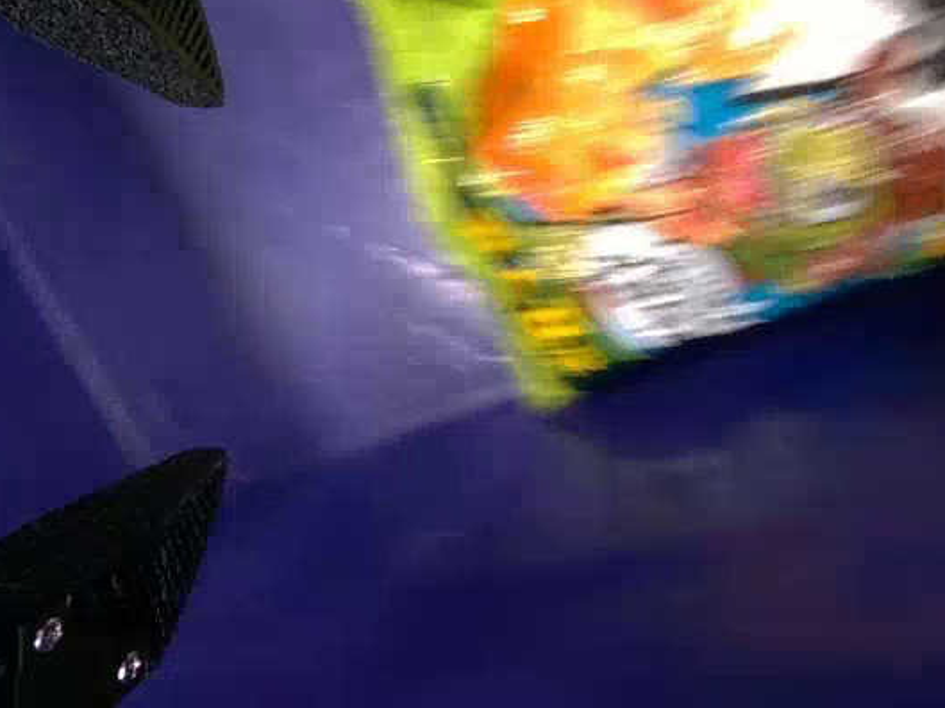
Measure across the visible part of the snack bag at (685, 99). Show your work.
Real span ≈ 15.2 cm
Opposite edges: (418, 199), (900, 19)
Span in pixels = sqrt((900 - 418)^2 + (199 - 19)^2) = 515 px
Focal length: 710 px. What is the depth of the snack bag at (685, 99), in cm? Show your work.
Depth = focal length * real span / span in pixels = 710 * 15.2 / 515 = 21.0 cm
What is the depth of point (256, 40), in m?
0.28
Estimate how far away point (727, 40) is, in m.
0.19
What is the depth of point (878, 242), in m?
0.20
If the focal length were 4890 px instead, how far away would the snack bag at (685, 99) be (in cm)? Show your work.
Depth = focal length * real span / span in pixels = 4890 * 15.2 / 515 = 144.3 cm
